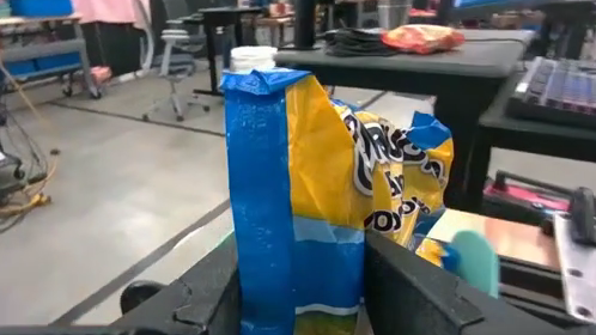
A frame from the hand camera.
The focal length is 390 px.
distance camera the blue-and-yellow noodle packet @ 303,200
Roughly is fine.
3 inches.

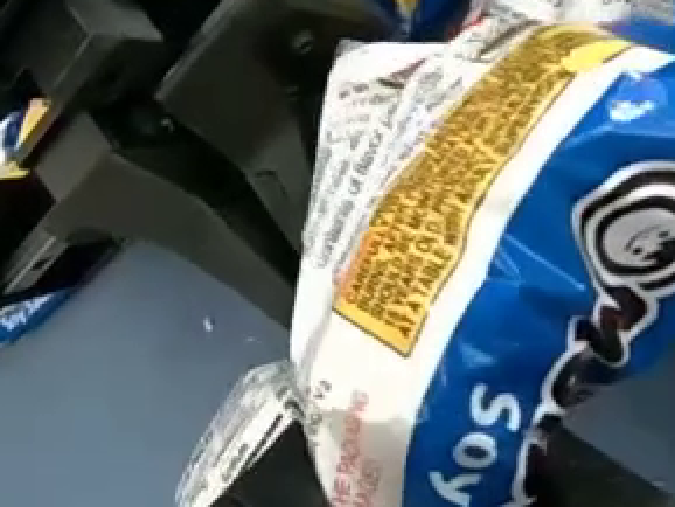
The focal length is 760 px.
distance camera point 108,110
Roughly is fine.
6 inches.

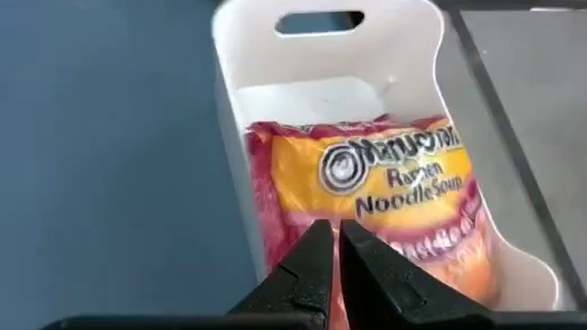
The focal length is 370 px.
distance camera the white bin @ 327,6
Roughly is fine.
8 inches.

